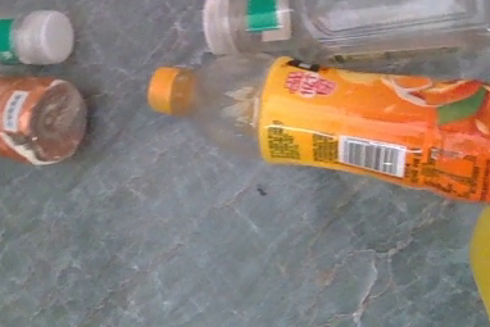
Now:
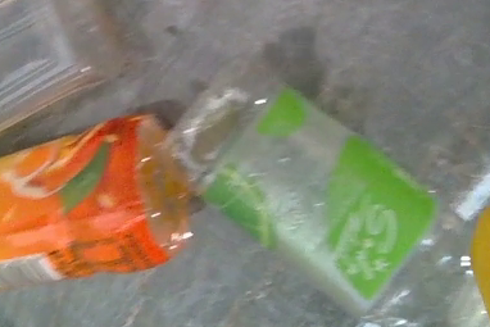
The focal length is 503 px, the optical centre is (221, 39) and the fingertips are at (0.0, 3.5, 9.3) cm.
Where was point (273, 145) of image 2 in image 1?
out of view
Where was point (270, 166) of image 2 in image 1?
out of view
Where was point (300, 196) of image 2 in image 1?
out of view
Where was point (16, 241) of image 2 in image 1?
[390, 128]
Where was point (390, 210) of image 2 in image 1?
out of view
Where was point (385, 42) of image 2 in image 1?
out of view
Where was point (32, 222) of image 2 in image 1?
[410, 120]
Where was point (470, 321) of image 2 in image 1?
out of view
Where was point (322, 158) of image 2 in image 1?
out of view
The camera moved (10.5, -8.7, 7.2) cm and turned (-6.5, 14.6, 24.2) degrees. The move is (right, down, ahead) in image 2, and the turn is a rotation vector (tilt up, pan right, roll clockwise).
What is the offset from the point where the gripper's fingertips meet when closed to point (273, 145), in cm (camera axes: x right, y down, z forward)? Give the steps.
Match in image 1: out of view, so can't triangulate
Depth ≈ 18.5 cm
Right of the camera = (x - centre x) × depth / focal length = (273 - 221) × 18.5 / 503 = 1.9 cm
Down from the camera = (y - centre y) × depth / focal length = (145 - 39) × 18.5 / 503 = 3.9 cm
Offset = (right, down, depth) - fingertips = (1.9, 3.9, 18.5) - (0.0, 3.5, 9.3) = (1.9, 0.4, 9.2) cm
Between the fingers? no
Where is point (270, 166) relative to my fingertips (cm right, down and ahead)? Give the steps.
Match in image 1: out of view, so can't triangulate
Depth ≈ 18.5 cm
Right of the camera = (x - centre x) × depth / focal length = (270 - 221) × 18.5 / 503 = 1.8 cm
Down from the camera = (y - centre y) × depth / focal length = (166 - 39) × 18.5 / 503 = 4.7 cm
Offset = (right, down, depth) - fingertips = (1.8, 4.7, 18.5) - (0.0, 3.5, 9.3) = (1.8, 1.2, 9.2) cm
Between the fingers? no
